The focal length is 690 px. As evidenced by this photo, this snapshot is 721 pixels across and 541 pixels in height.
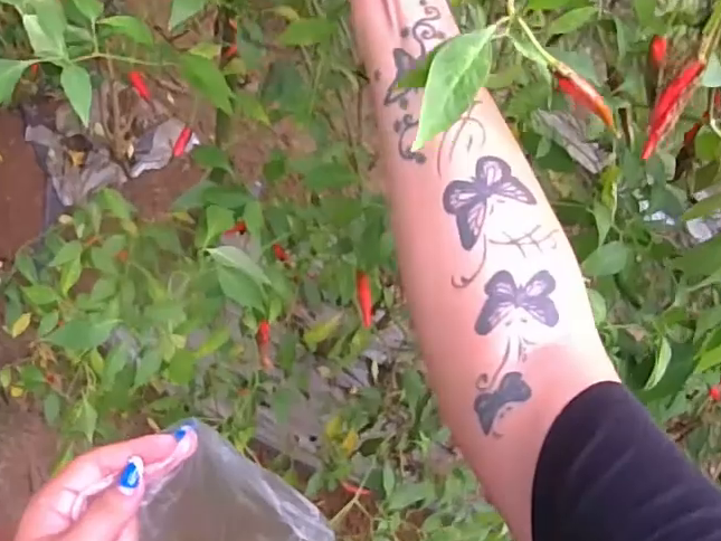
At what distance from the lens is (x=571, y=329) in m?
0.312

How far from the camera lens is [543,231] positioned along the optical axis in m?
0.321

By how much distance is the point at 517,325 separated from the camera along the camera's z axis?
12.25 inches

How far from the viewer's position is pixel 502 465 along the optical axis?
0.291 m

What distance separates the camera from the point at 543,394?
287mm

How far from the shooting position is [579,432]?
0.261 meters

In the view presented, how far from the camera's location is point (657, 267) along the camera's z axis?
0.503 m
